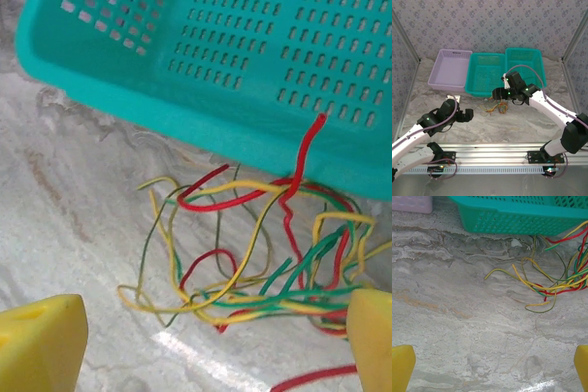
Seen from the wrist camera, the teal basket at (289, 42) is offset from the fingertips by 5.5 centimetres right.
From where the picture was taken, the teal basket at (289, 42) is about 27.3 centimetres away.
